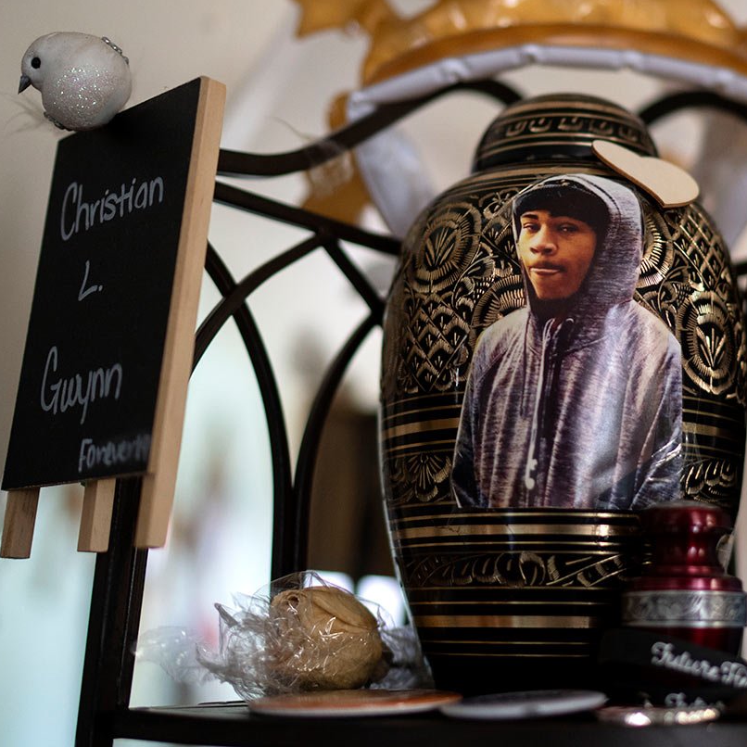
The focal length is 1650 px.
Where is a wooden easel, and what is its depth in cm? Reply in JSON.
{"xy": [168, 369], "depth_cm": 63.8}
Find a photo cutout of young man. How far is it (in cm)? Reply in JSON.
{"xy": [573, 366], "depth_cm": 68.6}
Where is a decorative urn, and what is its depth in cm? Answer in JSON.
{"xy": [550, 396], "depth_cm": 68.5}
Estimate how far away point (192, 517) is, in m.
0.94
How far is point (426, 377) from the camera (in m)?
0.71
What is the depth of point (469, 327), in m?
0.70
